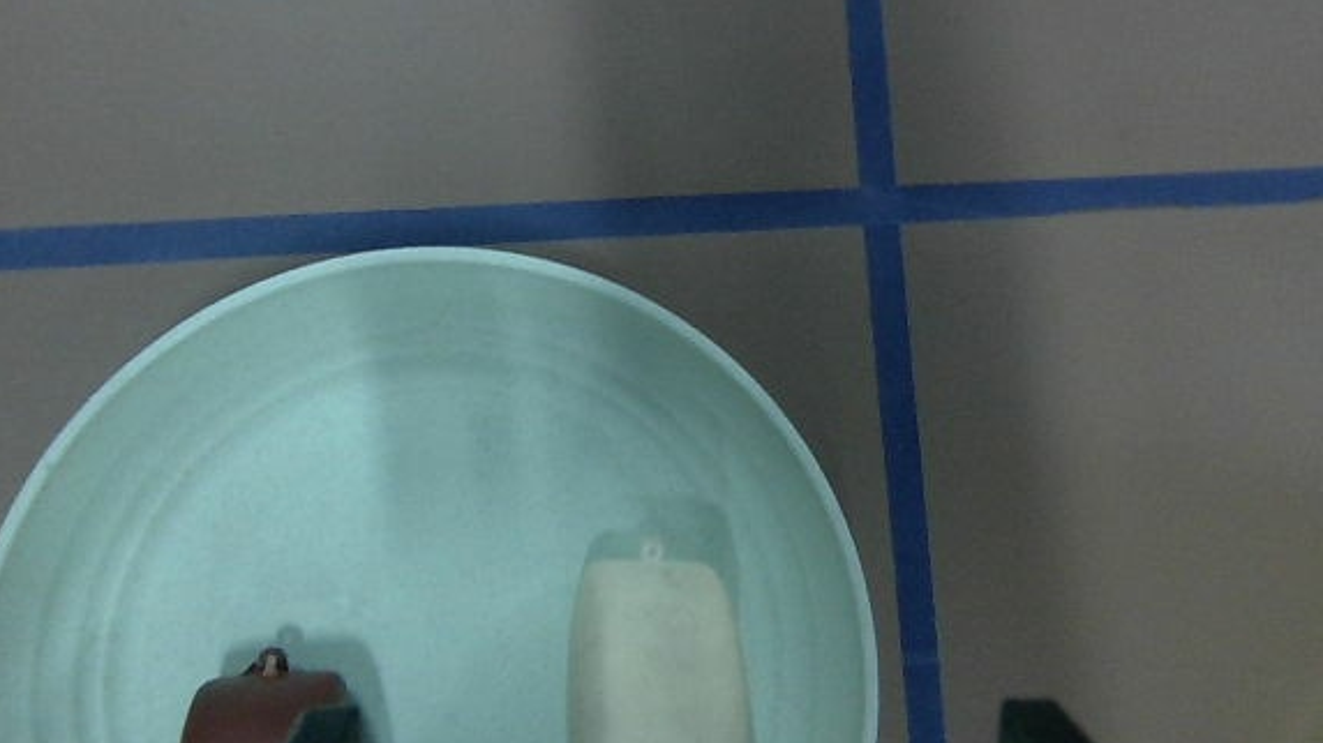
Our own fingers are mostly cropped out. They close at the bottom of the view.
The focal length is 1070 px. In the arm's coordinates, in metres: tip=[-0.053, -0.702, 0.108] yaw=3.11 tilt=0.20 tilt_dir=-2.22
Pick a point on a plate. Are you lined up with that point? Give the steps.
Plate: pixel (370, 460)
Spot straight below the gripper: (597, 615)
Gap right in the image ≈ -0.053 m
Gap up in the image ≈ 0.037 m
Image right, in the arm's axes = (cos(yaw), sin(yaw)) = (cos(3.11), sin(3.11)) = (-1.000, 0.032)
Image up, in the arm's axes = (-sin(yaw), cos(yaw)) = (-0.032, -1.000)
Move = gap right · image right + gap up · image up = -0.053 · (-1.000, 0.032) + 0.037 · (-0.032, -1.000) = (0.052, -0.039) m
New position = tip + move = (-0.053, -0.702) + (0.052, -0.039) = (-0.001, -0.741) m
Length of the move = √(0.052² + (-0.039)²) = 0.065 m
Lined up (within 0.02 m)? 0.065 ≥ 0.02, so no
